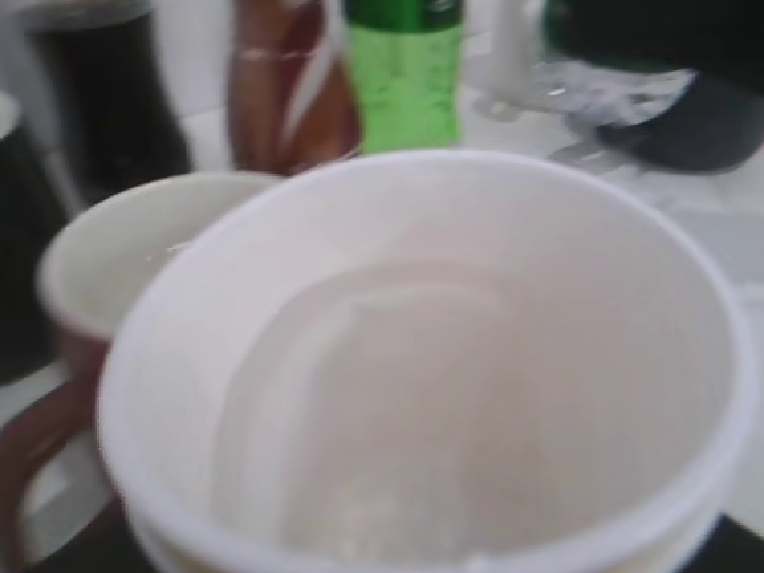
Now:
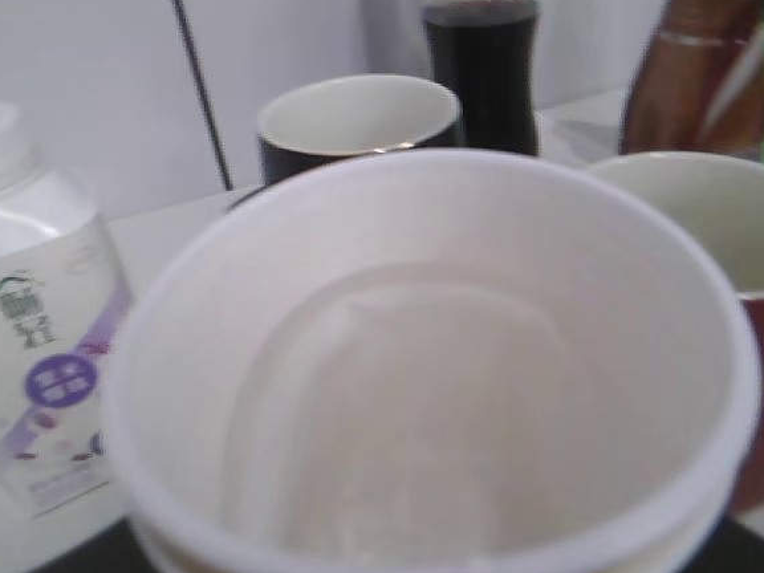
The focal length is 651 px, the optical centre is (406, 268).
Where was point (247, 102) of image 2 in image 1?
out of view
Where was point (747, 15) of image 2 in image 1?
[304, 28]
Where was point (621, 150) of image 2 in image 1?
[234, 164]
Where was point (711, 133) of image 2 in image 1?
[294, 141]
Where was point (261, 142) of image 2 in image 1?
out of view
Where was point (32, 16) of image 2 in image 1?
out of view
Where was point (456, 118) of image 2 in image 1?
[10, 143]
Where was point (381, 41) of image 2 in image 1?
[15, 43]
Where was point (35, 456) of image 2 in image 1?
out of view
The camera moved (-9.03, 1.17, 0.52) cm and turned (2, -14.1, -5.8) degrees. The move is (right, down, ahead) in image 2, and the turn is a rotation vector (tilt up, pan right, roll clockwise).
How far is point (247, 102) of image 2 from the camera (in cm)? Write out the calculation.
In image 1: out of view, so can't triangulate
Depth ≈ 38.1 cm
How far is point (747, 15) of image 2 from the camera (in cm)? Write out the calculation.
In image 1: (304, 28)
Lens distortion: small
Corrected for the turn = (304, 28) rotated by (-2, 14.1, 5.8) degrees = (488, 54)
Shift in x = 488 − 747 = -259 px
Pixels from centre = 488 − 406 = 82 px
Depth = (focal length × move right − pixels from centre × move ahead) / shift = (651 × (-9.03) − 82 × 0.52) / (-259) = (-5878.53 − 42.64) / (-259) = -5921.17 / (-259) = 22.9 cm
